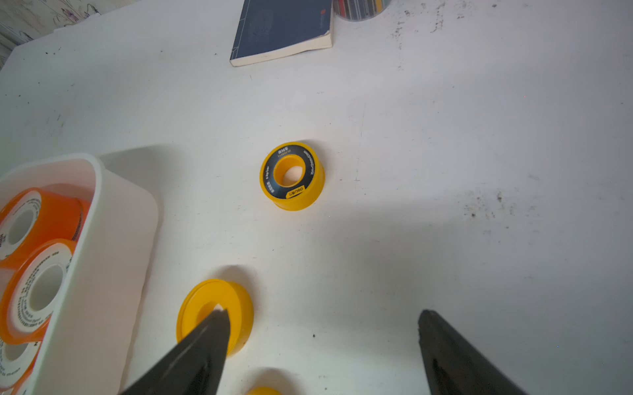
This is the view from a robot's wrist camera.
<question>If I draw an arrow from the gripper to the dark blue book, does it point left or right?
(A) right
(B) left</question>
<answer>(B) left</answer>
<question>If y counts upward from the bottom of the image, does min(y of the dark blue book, y of the labelled yellow spool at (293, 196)) equal the y of the dark blue book?
(A) no
(B) yes</question>
<answer>(A) no</answer>
<question>From the wrist camera's view, on which side of the gripper, left or right, could another object sit while sharing the dark blue book's side?
(A) right
(B) left</question>
<answer>(B) left</answer>
